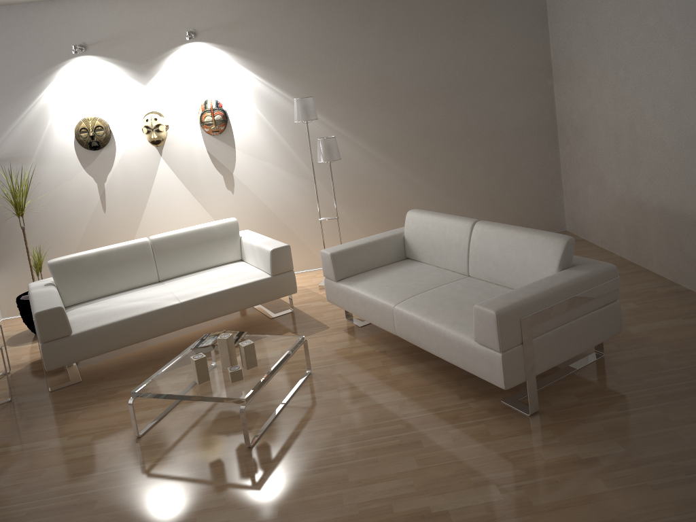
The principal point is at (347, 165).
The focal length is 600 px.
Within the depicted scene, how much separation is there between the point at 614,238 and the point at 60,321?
430cm

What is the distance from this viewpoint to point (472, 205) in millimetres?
5861

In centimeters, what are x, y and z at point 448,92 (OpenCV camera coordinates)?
(96, -70, 571)

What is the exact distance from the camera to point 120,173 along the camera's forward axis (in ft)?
18.0

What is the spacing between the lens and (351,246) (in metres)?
4.25

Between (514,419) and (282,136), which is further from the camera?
(282,136)

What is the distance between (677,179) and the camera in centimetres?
412

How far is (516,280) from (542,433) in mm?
921

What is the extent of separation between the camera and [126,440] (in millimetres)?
3172

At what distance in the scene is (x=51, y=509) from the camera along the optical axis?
2.68 m

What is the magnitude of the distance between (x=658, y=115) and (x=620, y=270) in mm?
1274

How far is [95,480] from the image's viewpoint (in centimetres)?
285

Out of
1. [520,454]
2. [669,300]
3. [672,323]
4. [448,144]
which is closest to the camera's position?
[520,454]

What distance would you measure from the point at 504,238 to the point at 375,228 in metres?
2.32

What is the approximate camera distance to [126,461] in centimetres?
297

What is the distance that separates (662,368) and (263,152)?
366 cm

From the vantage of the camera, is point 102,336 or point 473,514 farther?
point 102,336

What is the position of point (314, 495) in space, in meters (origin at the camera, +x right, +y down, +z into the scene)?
(-0.14, 1.41, 2.54)

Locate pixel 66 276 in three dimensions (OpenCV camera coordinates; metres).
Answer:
(-2.05, 0.81, 4.34)

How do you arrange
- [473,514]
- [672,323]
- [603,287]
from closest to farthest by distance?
[473,514] → [603,287] → [672,323]

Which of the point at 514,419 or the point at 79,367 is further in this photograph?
the point at 79,367

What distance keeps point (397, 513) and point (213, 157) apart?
380 cm

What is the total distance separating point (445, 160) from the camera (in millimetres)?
5782
